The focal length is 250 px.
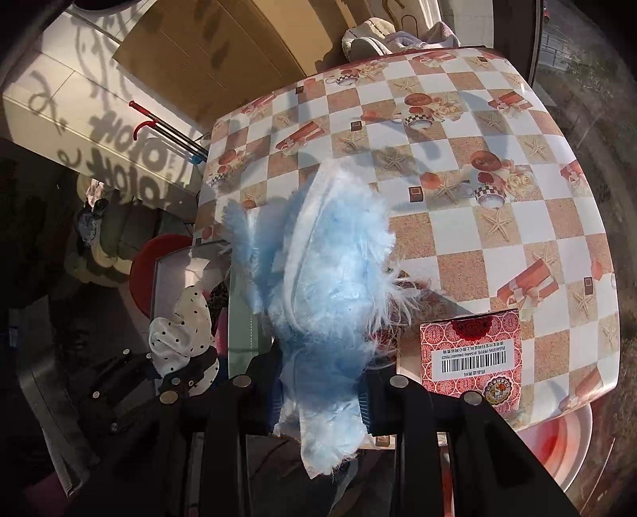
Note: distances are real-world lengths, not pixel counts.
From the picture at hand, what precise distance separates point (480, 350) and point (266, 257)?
0.487ft

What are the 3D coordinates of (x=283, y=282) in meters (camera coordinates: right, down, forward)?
(-0.013, 0.004, 0.084)

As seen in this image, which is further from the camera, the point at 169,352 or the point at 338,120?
the point at 338,120

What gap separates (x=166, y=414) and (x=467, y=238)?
0.348 metres

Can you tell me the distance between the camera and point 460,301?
278 millimetres

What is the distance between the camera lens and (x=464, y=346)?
0.141 metres

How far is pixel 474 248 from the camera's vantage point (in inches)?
11.07

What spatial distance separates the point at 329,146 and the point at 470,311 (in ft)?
1.148

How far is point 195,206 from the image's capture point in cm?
119.6

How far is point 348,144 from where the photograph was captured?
38.3 cm

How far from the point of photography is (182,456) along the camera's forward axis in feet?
0.151

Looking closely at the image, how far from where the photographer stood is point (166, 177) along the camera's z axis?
928 mm

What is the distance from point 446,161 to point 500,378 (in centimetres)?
31.5

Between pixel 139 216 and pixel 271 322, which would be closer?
pixel 271 322

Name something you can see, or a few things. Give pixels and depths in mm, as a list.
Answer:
- blue fluffy cloth (323, 278): 83 mm

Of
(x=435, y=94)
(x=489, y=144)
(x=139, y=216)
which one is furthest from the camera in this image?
(x=139, y=216)

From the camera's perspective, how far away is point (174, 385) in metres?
0.139

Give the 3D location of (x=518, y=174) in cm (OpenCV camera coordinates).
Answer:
(30.3, -14.9, 26.3)
